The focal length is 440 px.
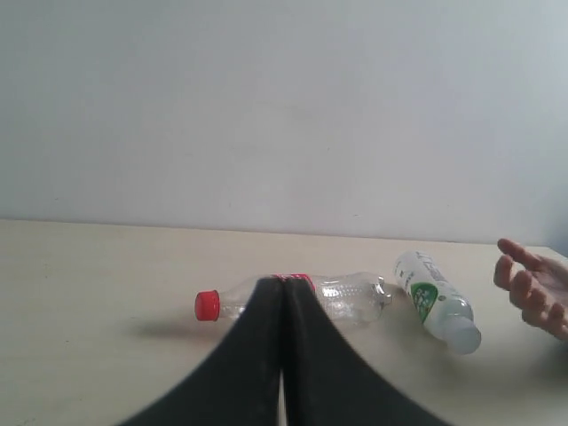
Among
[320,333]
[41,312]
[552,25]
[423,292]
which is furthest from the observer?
[552,25]

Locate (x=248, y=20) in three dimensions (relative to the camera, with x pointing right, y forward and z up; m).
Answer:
(-0.047, 0.618, 0.243)

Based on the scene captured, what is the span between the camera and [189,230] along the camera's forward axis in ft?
2.374

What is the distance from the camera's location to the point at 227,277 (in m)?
0.604

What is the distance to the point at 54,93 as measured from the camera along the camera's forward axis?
0.594 metres

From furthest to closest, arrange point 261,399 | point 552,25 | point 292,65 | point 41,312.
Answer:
point 552,25
point 292,65
point 41,312
point 261,399

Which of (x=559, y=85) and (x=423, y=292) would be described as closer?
(x=423, y=292)

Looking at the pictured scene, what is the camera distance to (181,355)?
44.4 centimetres

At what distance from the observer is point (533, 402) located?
485mm

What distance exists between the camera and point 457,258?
2.746 feet

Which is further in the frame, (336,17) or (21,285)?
(336,17)

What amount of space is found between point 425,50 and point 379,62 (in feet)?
0.265

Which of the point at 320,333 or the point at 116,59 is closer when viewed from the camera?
the point at 320,333

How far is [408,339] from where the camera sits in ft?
1.804

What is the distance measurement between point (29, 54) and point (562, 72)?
2.831 ft

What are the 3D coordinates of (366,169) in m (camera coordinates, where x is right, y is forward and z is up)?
(0.150, 0.776, 0.042)

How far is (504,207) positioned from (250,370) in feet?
3.111

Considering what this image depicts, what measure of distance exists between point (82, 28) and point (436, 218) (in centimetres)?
68.9

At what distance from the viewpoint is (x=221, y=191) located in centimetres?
71.8

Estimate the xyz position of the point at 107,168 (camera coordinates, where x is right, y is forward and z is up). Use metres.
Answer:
(-0.260, 0.654, 0.038)

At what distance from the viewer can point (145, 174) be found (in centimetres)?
67.3

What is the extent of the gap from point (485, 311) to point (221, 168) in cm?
45.9

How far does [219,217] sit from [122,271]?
0.205m
